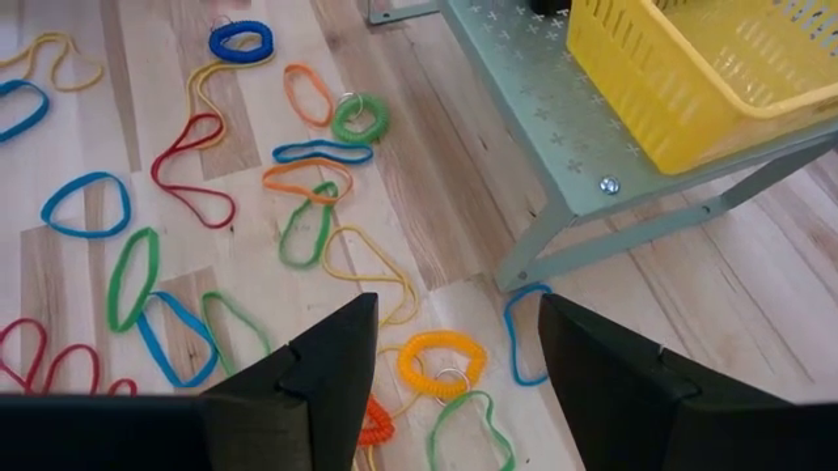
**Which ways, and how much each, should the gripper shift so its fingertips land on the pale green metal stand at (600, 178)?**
2.8 inches to the right, 0.5 inches up, 3.7 inches forward

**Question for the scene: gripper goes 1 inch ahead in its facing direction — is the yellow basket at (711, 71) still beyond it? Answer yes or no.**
yes

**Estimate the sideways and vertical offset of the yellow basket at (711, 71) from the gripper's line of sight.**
3.4 inches to the right, 2.3 inches up

